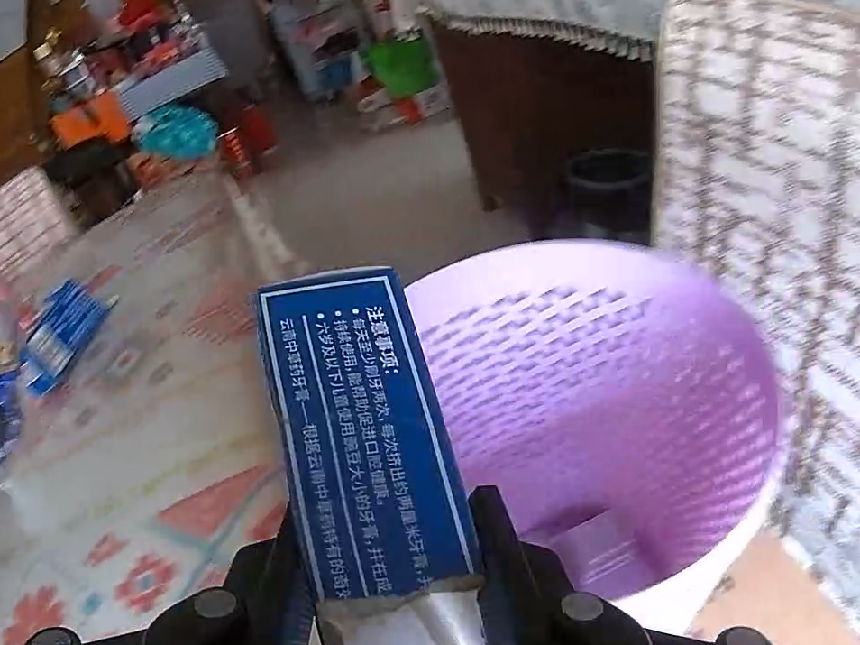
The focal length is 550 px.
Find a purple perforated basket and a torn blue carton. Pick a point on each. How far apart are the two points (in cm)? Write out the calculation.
Purple perforated basket: pixel (604, 385), depth ≈ 33.6 cm
Torn blue carton: pixel (379, 499), depth ≈ 10.7 cm
Offset across the image ≈ 13.9 cm
Depth offset = 33.6 - 10.7 = 22.9 cm
Straight-line distance = √(offset across the image² + depth offset²) = √(13.9² + 22.9²) = 26.8 cm
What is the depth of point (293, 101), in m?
4.187
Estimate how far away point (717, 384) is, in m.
0.251
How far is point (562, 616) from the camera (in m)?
0.075
